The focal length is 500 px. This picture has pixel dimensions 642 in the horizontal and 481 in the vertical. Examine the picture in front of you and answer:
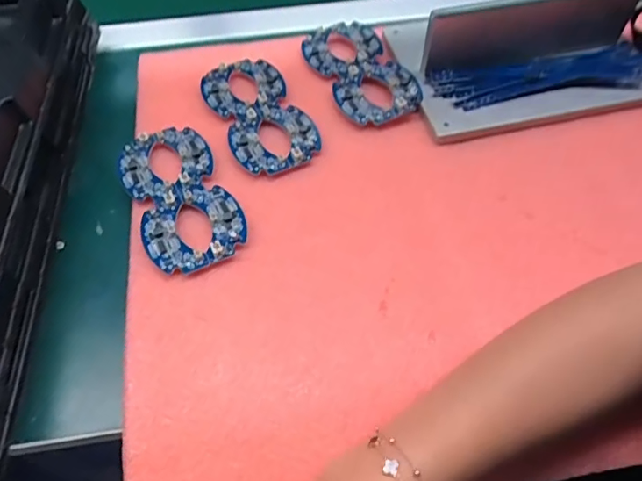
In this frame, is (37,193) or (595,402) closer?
(595,402)

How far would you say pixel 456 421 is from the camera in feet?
0.754

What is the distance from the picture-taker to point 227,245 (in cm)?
32.2

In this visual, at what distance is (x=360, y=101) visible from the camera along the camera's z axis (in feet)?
1.296

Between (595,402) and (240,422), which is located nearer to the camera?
(595,402)

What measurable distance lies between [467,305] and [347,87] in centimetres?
20.6

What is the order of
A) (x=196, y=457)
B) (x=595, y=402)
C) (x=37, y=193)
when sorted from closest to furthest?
1. (x=595, y=402)
2. (x=196, y=457)
3. (x=37, y=193)

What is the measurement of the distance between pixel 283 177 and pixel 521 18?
22.3 centimetres

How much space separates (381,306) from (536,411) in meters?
0.103

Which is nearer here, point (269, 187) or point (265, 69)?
point (269, 187)

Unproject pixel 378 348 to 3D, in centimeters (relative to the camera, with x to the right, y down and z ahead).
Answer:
(3.3, 6.3, 28.9)

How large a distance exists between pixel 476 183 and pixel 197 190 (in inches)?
7.77

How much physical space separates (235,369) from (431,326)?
11.7 cm

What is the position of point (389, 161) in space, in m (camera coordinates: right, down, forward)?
(0.050, -0.058, 0.362)

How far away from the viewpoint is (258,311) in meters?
0.302

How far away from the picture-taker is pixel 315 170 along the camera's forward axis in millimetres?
361

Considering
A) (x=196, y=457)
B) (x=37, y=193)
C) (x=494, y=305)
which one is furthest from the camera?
(x=37, y=193)

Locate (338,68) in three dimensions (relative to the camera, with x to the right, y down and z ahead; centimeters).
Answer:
(1.5, -14.6, 42.3)

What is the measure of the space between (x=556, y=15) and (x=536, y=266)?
209 millimetres

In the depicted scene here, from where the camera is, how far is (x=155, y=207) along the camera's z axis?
0.340m

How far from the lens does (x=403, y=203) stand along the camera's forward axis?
1.124 feet

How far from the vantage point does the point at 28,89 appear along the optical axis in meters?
0.341

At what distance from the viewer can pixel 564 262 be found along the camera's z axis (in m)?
0.316
